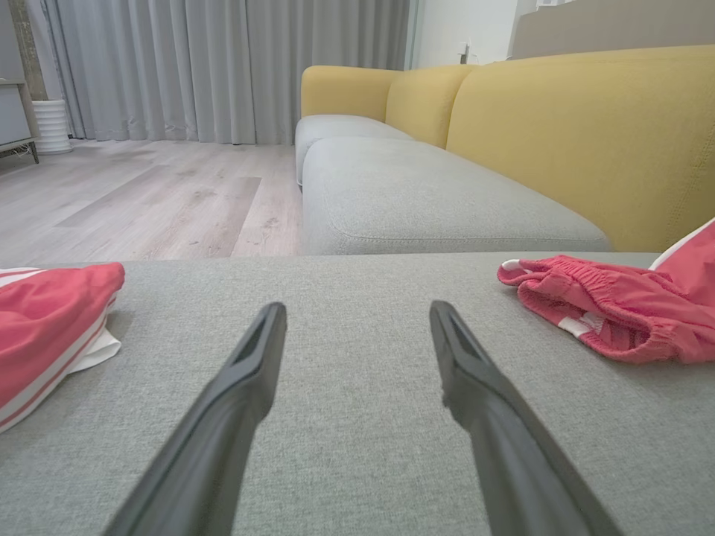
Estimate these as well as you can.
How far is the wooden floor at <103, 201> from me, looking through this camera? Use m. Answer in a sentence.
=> The wooden floor at <103, 201> lies at roughly 1.712 meters from the camera.
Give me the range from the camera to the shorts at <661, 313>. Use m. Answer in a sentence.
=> The depth of the shorts at <661, 313> is 0.239 meters.
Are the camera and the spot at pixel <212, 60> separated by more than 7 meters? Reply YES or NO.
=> NO
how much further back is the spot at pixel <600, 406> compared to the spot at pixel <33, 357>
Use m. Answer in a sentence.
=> The extra depth of the spot at pixel <600, 406> over the spot at pixel <33, 357> is 0.030 meters.
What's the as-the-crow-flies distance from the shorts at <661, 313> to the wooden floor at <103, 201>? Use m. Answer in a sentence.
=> The estimated distance from the wooden floor at <103, 201> to the shorts at <661, 313> is 2.068 meters.
